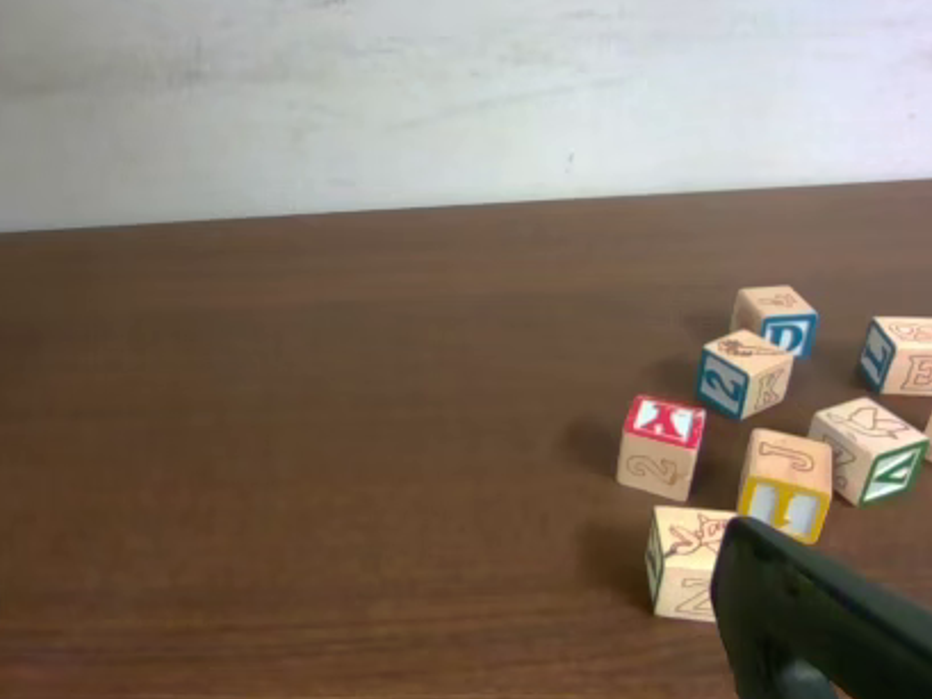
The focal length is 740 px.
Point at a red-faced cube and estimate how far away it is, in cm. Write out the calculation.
Pixel: (661, 424)
Endpoints: (648, 491), (669, 402)
Apparent span = sqrt((669 - 648)^2 + (491 - 402)^2) = 91 px
Actual span: about 4.1 cm
Depth = focal length * actual span / apparent span = 740 * 4.1 / 91 = 33.3 cm
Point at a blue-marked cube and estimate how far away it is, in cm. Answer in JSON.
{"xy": [773, 313], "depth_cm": 39.5}
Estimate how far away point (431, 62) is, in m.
0.573
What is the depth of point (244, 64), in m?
0.577
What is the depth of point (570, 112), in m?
0.590
